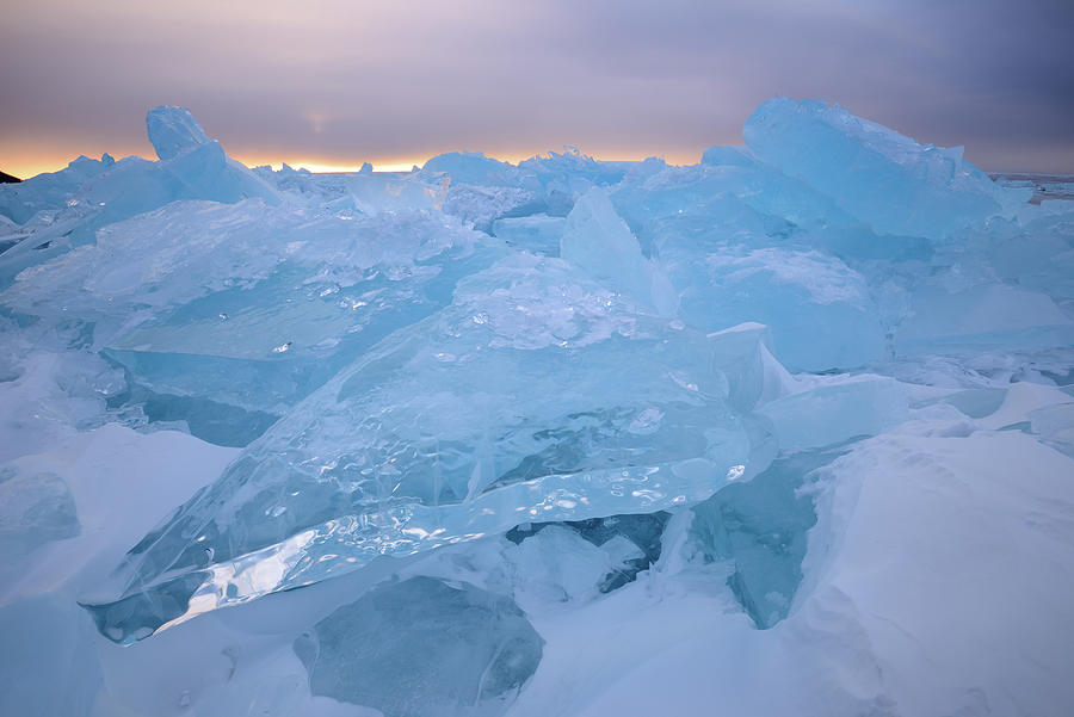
* **the transparent ice shard at [455, 446]–the point at [417, 524] distance:** 0.18 m
* **d(the point at [685, 462], the point at [526, 593]):** 0.43 m
* **the transparent ice shard at [455, 446] z distance from camera:** 1.26 m
